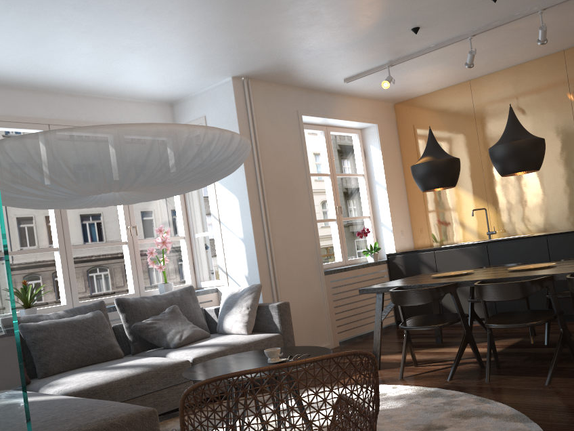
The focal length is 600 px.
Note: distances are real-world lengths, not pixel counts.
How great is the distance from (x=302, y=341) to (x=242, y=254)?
107cm

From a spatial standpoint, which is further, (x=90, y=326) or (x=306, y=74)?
(x=306, y=74)

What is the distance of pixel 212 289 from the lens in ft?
19.7

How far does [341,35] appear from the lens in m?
5.07

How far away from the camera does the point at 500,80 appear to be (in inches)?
272

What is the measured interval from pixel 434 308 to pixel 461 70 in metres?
2.74

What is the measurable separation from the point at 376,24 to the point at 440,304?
3.29 m

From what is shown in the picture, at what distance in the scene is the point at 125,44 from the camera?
4611mm

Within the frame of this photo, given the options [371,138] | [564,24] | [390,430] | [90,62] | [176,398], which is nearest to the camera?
[390,430]

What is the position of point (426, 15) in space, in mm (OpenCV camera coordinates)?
(1126, -1601, 4893)

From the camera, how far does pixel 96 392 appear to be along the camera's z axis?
12.0 ft

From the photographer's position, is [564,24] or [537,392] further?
[564,24]

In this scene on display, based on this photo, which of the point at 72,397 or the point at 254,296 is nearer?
the point at 72,397

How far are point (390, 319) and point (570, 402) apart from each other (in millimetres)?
3816

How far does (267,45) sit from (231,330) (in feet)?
7.86

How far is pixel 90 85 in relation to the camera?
5450 millimetres

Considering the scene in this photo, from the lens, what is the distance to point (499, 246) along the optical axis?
6.26m

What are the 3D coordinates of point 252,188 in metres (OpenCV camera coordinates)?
(-0.33, -0.25, 5.74)

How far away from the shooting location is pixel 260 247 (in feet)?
18.7

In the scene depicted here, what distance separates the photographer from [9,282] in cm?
117

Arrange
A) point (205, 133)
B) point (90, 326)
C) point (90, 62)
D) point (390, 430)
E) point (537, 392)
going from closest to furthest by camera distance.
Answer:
1. point (205, 133)
2. point (390, 430)
3. point (537, 392)
4. point (90, 326)
5. point (90, 62)

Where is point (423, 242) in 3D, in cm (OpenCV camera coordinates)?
(175, 34, 765)

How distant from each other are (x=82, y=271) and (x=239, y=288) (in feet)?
163
